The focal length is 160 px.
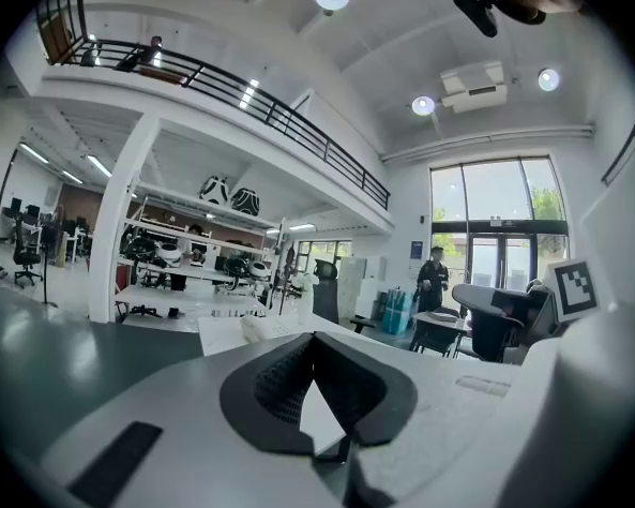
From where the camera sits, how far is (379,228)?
155.21 inches

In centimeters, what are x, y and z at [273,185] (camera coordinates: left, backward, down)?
(87.8, -303.2, -136.7)

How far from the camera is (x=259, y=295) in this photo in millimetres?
2800

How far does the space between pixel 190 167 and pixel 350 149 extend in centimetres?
362.4

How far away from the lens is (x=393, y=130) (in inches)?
163.13

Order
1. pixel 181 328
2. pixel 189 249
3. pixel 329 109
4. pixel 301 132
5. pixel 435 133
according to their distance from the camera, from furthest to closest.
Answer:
pixel 435 133 > pixel 329 109 > pixel 301 132 > pixel 189 249 > pixel 181 328

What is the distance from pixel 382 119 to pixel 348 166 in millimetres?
2430

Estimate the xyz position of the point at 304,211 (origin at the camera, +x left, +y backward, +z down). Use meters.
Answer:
(0.335, -4.140, -1.109)

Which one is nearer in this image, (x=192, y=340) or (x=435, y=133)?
(x=192, y=340)

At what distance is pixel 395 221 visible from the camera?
4257 millimetres

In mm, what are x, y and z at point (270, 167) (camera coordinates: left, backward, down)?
(661, -2068, -1220)

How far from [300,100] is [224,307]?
15.937ft

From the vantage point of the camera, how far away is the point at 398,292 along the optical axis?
298.9 centimetres

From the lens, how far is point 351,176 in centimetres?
355.5

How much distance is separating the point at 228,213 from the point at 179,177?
2638 mm

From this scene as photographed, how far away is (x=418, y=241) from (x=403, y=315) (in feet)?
6.351

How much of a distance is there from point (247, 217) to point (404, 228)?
3.871 metres

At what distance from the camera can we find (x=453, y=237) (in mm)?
3384

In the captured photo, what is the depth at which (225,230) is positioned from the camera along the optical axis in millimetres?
6142

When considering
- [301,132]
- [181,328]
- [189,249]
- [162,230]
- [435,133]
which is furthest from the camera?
[435,133]

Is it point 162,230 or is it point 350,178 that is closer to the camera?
point 162,230

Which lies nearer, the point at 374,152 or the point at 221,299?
the point at 221,299

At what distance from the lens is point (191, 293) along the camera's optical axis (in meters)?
1.976
